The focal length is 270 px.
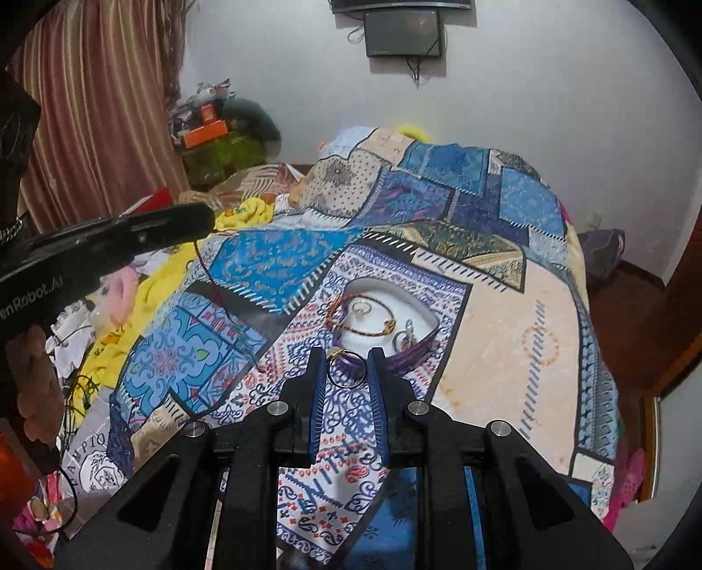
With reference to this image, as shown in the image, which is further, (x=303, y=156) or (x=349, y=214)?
(x=303, y=156)

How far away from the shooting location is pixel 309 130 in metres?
1.534

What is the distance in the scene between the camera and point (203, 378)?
0.248m

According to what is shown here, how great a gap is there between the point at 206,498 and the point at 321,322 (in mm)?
250

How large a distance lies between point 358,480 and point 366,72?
166.1cm

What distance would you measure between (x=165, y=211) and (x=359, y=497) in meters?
0.205

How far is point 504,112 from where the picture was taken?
98.0cm

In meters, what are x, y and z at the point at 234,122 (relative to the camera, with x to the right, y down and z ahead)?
(-0.669, -1.045, 1.364)

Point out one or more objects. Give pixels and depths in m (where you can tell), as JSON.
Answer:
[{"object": "gold bangle", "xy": [364, 331]}, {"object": "thin gold ring", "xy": [346, 368]}, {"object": "white dish", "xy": [413, 307], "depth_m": 0.262}, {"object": "purple band", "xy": [413, 353]}, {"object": "thin dark red cord", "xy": [215, 290]}]

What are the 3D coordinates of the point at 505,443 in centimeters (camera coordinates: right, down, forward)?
(4.6, 4.3, 5.7)

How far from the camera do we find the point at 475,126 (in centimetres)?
111.6

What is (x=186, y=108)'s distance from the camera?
1353 mm

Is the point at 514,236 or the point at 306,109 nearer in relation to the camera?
the point at 514,236

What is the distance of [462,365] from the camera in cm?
23.7

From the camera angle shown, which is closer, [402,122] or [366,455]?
[366,455]

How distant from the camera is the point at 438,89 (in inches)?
41.62

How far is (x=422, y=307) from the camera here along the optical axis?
256mm

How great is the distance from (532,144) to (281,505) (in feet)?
5.392
